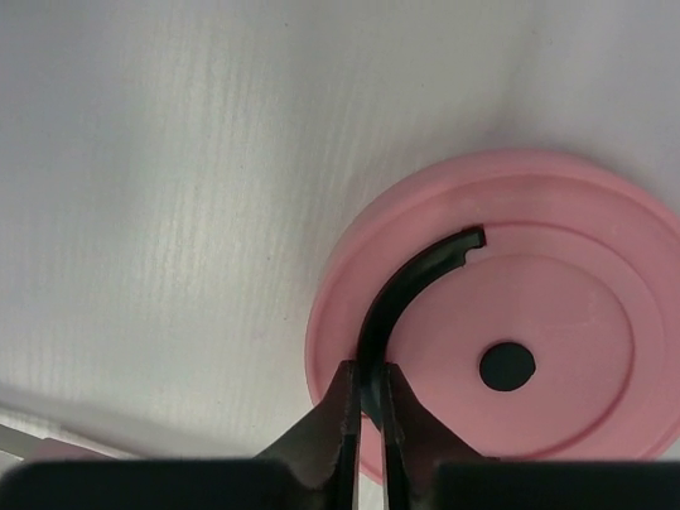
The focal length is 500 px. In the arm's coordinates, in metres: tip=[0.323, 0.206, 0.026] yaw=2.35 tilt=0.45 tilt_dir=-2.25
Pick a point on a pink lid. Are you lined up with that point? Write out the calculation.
Pink lid: at (592, 280)
Where the gripper would land: (373, 356)
Gap right in the image ≈ 0.066 m
Gap up in the image ≈ 0.024 m
Image right, in the arm's axes = (cos(yaw), sin(yaw)) = (cos(2.35), sin(2.35)) = (-0.703, 0.711)
Image up, in the arm's axes = (-sin(yaw), cos(yaw)) = (-0.711, -0.703)
Move = gap right × image right + gap up × image up = 0.066 × (-0.703, 0.711) + 0.024 × (-0.711, -0.703) = (-0.063, 0.030) m
Target = tip + move = (0.323, 0.206) + (-0.063, 0.030) = (0.260, 0.236) m
Distance to move = √((-0.063)² + 0.030²) = 0.070 m
Lined up (within 0.02 m)? 0.070 ≥ 0.02, so no
